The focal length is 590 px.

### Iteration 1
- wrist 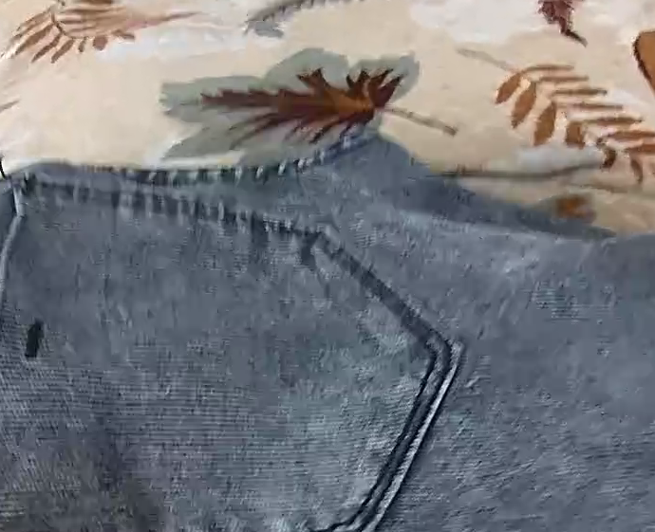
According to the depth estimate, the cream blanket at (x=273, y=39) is fourteen inches from the camera.
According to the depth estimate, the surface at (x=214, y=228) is seven inches from the camera.

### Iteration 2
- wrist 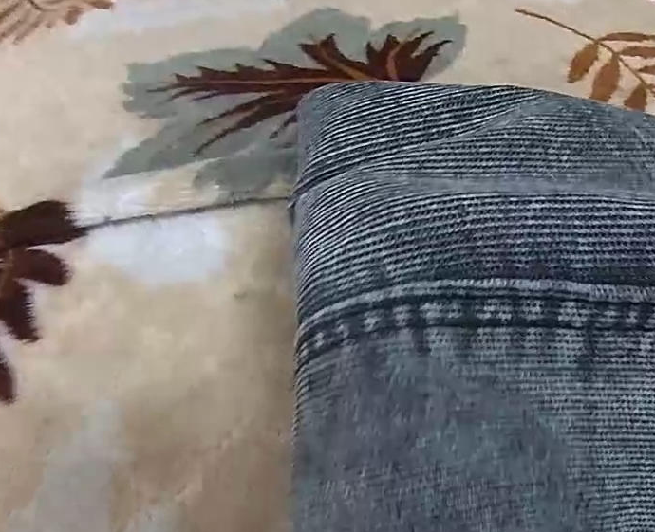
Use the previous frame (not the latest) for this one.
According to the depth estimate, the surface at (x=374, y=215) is eight inches from the camera.
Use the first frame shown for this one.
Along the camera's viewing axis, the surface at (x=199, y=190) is seven inches out.
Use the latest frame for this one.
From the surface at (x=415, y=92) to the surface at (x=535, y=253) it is two inches.
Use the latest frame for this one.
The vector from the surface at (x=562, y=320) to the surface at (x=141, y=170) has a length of six inches.
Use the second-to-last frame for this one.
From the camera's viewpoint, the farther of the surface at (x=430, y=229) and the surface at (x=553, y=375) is the surface at (x=430, y=229).
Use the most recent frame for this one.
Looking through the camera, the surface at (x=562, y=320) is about four inches away.
